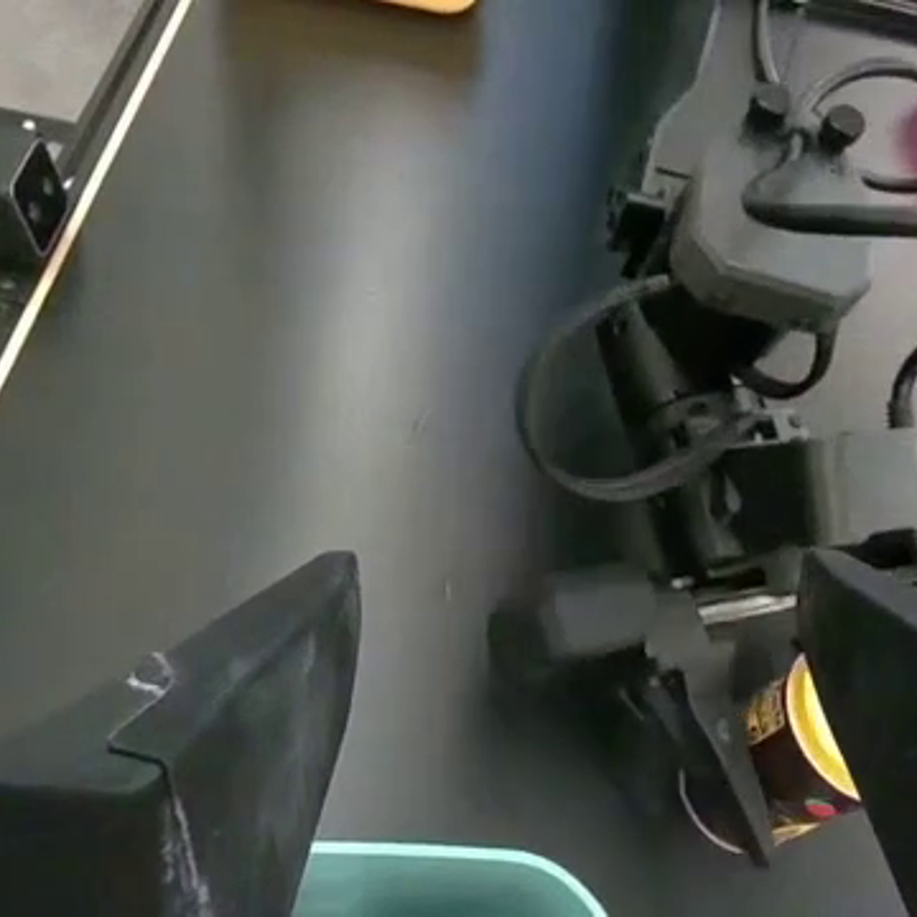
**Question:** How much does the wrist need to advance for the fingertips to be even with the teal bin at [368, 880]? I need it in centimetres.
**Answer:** Roughly 8.7 centimetres.

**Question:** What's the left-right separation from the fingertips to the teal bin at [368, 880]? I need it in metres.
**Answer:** Best guess: 0.056 metres to the left.

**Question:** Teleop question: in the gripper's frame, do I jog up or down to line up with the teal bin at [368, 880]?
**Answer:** You'd move down.

